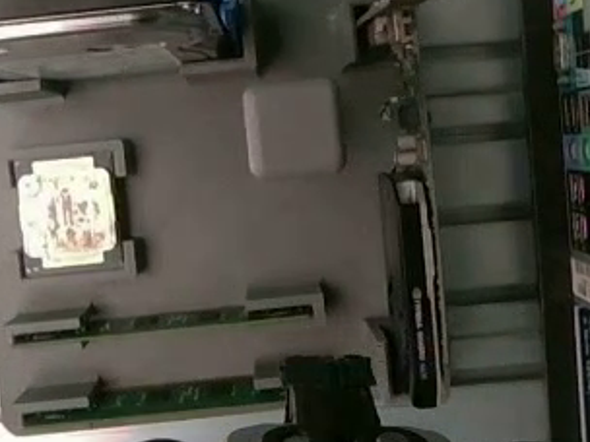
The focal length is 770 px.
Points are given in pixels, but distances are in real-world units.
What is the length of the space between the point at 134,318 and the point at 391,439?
27.0 cm

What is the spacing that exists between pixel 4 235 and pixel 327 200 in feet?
0.507

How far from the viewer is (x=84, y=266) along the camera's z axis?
0.354 m

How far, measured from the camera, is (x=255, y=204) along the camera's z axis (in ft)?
1.195

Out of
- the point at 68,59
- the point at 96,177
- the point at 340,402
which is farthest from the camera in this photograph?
the point at 96,177

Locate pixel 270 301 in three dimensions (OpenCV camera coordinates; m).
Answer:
(-0.011, 0.036, 0.352)

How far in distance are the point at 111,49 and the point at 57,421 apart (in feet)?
0.602

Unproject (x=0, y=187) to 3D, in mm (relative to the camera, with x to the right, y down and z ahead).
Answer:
(-140, -16, 361)

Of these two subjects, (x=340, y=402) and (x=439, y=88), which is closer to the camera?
(x=340, y=402)

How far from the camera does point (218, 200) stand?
0.363 meters

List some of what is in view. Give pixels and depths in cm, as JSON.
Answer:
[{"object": "hard drive", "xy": [59, 2], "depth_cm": 21.1}, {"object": "dark expansion card", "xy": [412, 264], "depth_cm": 29.7}, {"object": "square silver CPU", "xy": [70, 214], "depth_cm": 34.9}]

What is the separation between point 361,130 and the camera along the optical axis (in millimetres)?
362

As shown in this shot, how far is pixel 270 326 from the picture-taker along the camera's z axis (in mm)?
370

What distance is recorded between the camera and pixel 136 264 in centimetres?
35.8

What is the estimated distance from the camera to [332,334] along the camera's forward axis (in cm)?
37.1

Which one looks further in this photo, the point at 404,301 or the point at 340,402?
the point at 404,301

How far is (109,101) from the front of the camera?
357 mm

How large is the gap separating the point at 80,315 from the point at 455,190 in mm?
186
